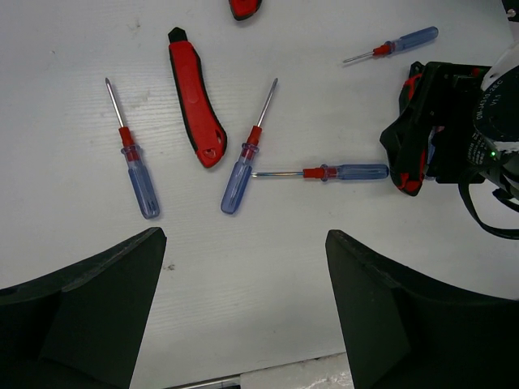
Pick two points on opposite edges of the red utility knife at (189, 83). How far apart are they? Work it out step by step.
Real size ≈ 15.5 cm
Opposite edges: (171, 31), (216, 162)
Size in the image = √((216 − 171)² + (162 − 31)²) = 139 px
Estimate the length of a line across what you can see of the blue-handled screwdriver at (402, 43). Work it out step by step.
Real size ≈ 12.1 cm
Opposite edges: (344, 63), (438, 31)
Size in the image = √((438 − 344)² + (63 − 31)²) = 99 px
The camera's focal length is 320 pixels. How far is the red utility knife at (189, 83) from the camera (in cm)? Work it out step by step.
Depth = focal length × real size ÷ size in the image = 320 × 15.5 ÷ 139 = 35.7 cm
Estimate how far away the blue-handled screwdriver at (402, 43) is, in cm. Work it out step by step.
Depth = focal length × real size ÷ size in the image = 320 × 12.1 ÷ 99 = 39.1 cm
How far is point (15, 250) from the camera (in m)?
0.34
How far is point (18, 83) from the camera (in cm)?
33.4
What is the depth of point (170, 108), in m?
0.35
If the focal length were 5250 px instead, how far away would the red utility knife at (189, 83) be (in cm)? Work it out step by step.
Depth = focal length × real size ÷ size in the image = 5250 × 15.5 ÷ 139 = 585.4 cm
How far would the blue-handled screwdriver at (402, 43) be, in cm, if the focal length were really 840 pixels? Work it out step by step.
Depth = focal length × real size ÷ size in the image = 840 × 12.1 ÷ 99 = 102.7 cm
